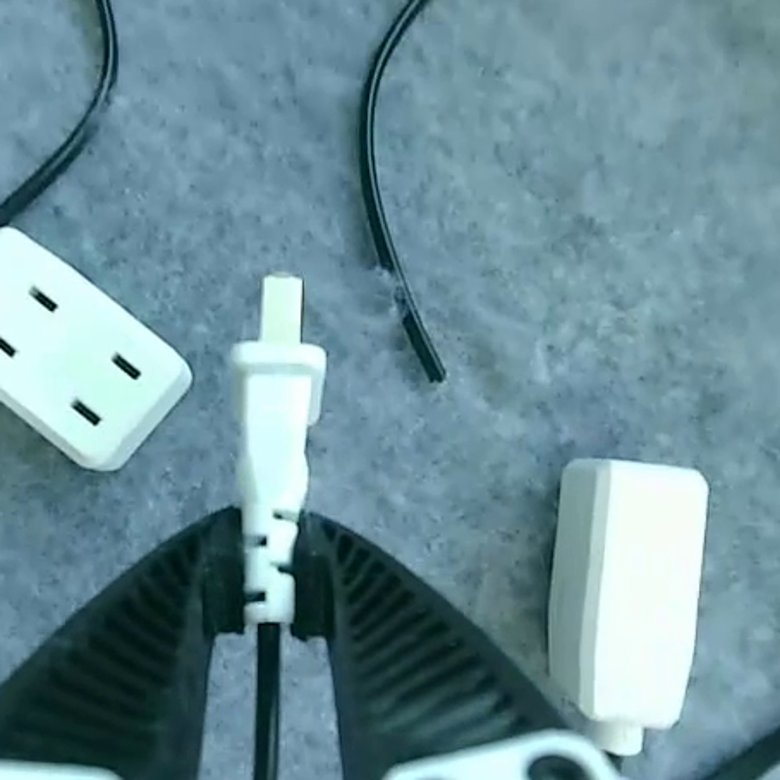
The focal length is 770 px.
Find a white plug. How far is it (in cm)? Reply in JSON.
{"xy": [78, 368], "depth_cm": 15.5}
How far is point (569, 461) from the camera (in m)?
0.175
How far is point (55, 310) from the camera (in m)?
0.157
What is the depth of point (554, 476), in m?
0.174
